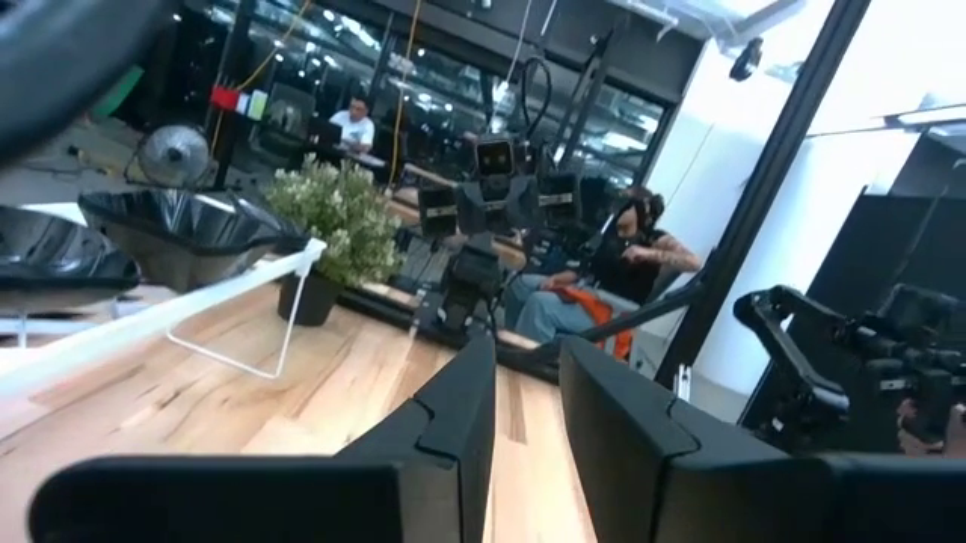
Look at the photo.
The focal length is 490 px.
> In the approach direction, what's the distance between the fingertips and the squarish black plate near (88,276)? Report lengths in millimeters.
Approximately 111 mm
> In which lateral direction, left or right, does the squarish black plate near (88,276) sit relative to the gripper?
Left
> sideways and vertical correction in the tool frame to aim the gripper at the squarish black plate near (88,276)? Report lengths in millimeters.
Left 193 mm; down 20 mm
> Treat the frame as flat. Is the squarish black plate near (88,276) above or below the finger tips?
Above
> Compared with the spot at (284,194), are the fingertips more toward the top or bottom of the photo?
Bottom
